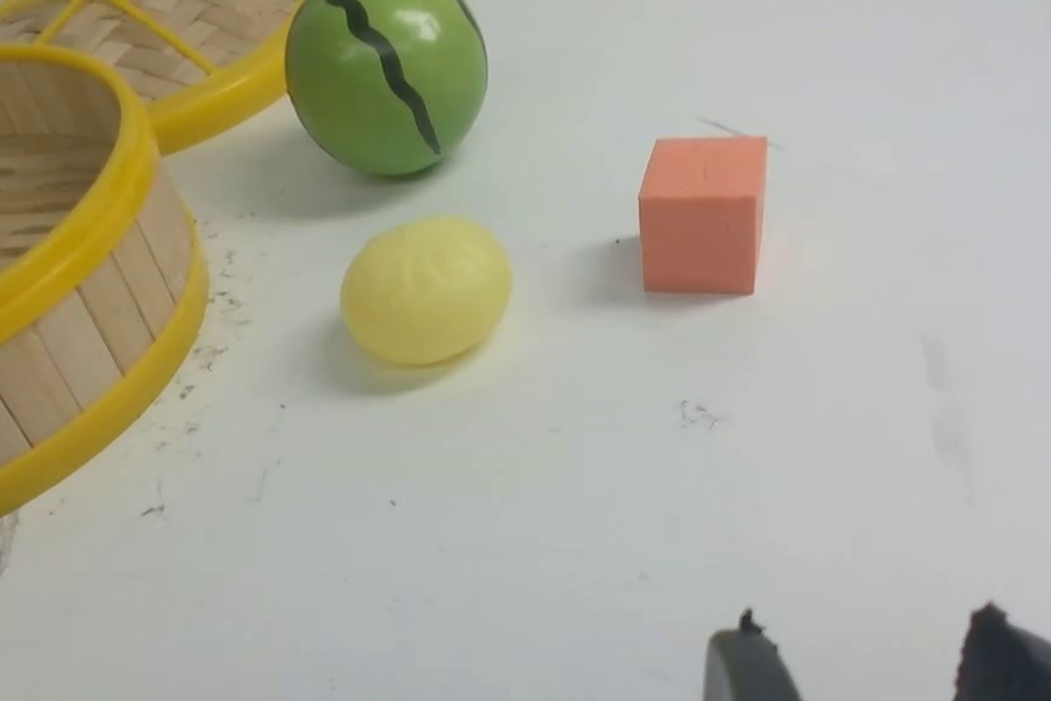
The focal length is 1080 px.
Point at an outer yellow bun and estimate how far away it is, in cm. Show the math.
Location: (428, 275)
Opposite edges: (343, 319), (507, 264)
Size in pixels = sqrt((507 - 343)^2 + (319 - 264)^2) = 173 px
Physical size ≈ 5.1 cm
Distance from the camera = focal length * physical size / size in pixels = 1080 * 5.1 / 173 = 31.8 cm
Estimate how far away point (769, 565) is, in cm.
25.4
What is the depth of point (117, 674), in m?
0.276
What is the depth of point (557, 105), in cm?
42.9
